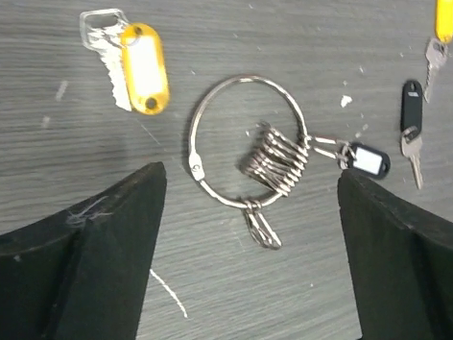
1. Drawing a vertical line through the loose black-tagged key at (411, 106), how many of the yellow-tagged key at (142, 69) and the loose black-tagged key at (411, 106) lie strictly to its right in the picture: none or one?
None
2. Viewing this image upside down (turned, not mirrored), which side of the black-and-white-tagged key at (368, 159) is the yellow-tagged key at (142, 69) on, right or left?
Right
3. If you spun the picture half a turn, which of the black-and-white-tagged key at (368, 159) or the yellow-tagged key at (142, 69) would sit lower in the frame?
The yellow-tagged key
4. If I rotate the picture 90 degrees clockwise, is the gripper above or below the black-and-white-tagged key at (368, 159)?
Above
